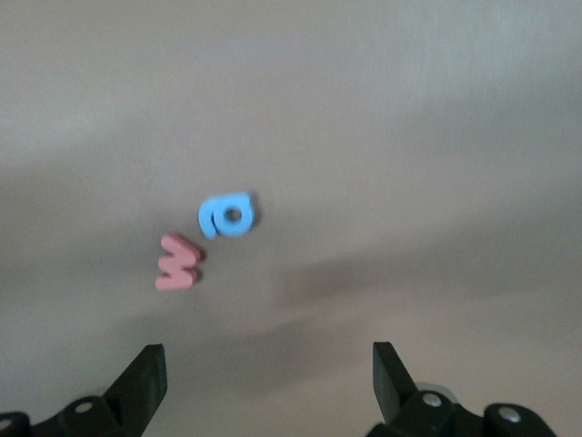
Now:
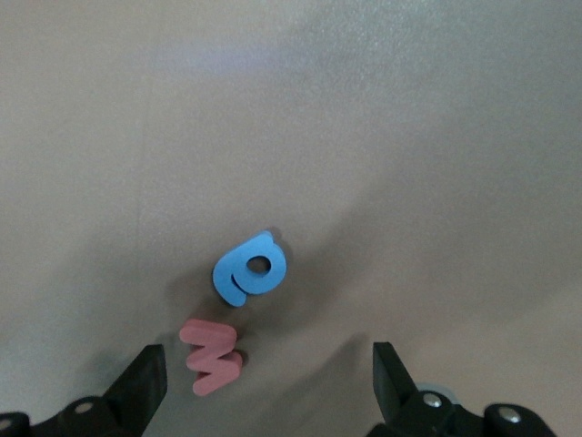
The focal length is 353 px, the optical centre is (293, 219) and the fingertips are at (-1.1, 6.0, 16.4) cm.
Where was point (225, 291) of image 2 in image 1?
[203, 224]
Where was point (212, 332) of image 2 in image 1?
[183, 248]
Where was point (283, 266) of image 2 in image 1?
[250, 222]
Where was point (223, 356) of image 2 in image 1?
[186, 269]
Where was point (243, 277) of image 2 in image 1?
[219, 219]
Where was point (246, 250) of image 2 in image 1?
[227, 201]
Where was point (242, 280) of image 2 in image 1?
[218, 221]
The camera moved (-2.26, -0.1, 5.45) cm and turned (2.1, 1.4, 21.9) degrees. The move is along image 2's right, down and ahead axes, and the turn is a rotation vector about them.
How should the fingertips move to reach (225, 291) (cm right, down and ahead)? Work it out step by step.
In image 1: (203, 224)
Lens distortion: small
With the camera's turn undone = (203, 224) rotated by (-2.1, -1.4, -21.9) degrees = (205, 272)
Shift in x = 205 - 225 = -20 px
Pixels from centre = 205 - 293 = -88 px
Depth = (focal length * move right - pixels from centre * move ahead) / shift = (353 * (-2.26) - (-88) * 5.45) / (-20) = (-797.78 - (-479.6)) / (-20) = -318.18 / (-20) = 15.9 cm
Right of the camera = (x - centre x) * depth / focal length = (225 - 293) * 15.9 / 353 = -3.1 cm
Down from the camera = (y - centre y) * depth / focal length = (291 - 219) * 15.9 / 353 = 3.2 cm
From the fingertips = (right, down, depth) - fingertips = (-3.1, 3.2, 15.9) - (-1.1, 6.0, 16.4) = (-2.0, -2.8, -0.5) cm
Between the fingers? no
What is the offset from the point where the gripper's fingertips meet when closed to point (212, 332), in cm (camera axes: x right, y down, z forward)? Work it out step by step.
In image 1: (183, 248)
Lens distortion: small
With the camera's turn undone = (183, 248) rotated by (-2.1, -1.4, -21.9) degrees = (195, 302)
Shift in y = 302 - 332 = -30 px
Pixels from centre = 302 - 219 = 83 px
Depth = (focal length * move down - pixels from centre * move ahead) / shift = (353 * (-0.1) - 83 * 5.45) / (-30) = (-35.3 - 452.35) / (-30) = -487.65 / (-30) = 16.3 cm
Right of the camera = (x - centre x) * depth / focal length = (212 - 293) * 16.3 / 353 = -3.7 cm
Down from the camera = (y - centre y) * depth / focal length = (332 - 219) * 16.3 / 353 = 5.2 cm
From the fingertips = (right, down, depth) - fingertips = (-3.7, 5.2, 16.3) - (-1.1, 6.0, 16.4) = (-2.6, -0.8, -0.1) cm
Between the fingers? maybe
